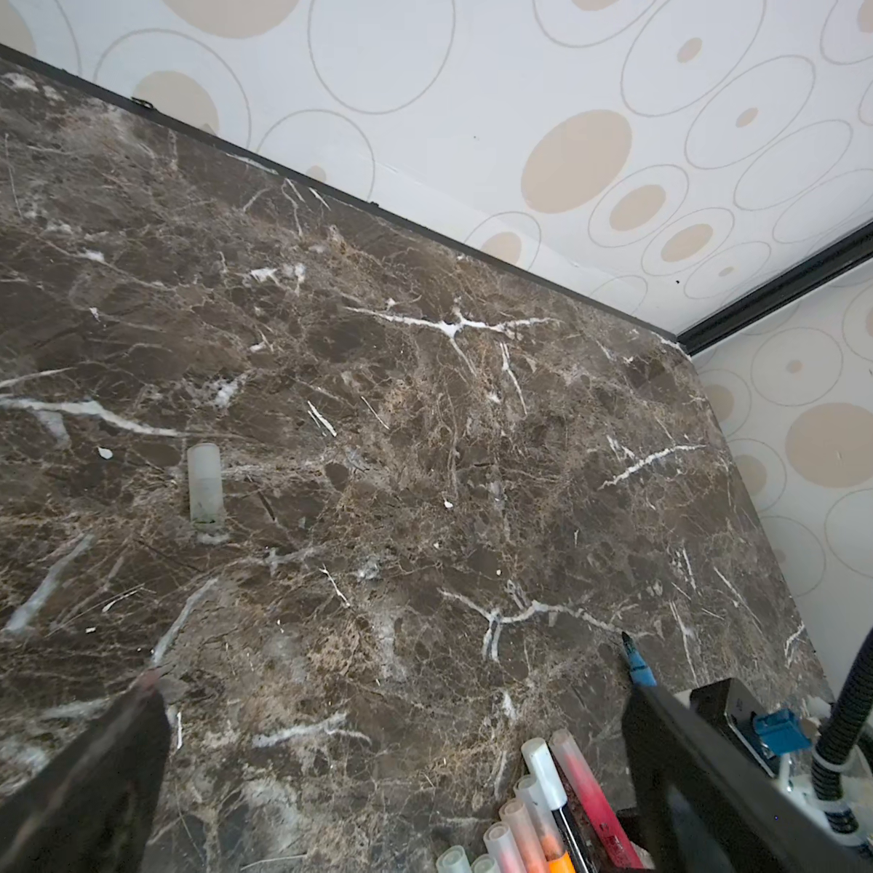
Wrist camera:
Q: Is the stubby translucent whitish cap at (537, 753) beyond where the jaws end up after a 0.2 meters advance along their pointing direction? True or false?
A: false
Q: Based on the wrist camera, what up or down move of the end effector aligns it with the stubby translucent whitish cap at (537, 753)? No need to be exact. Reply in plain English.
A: Around 0.20 meters down, I think.
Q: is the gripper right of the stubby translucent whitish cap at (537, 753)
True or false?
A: false
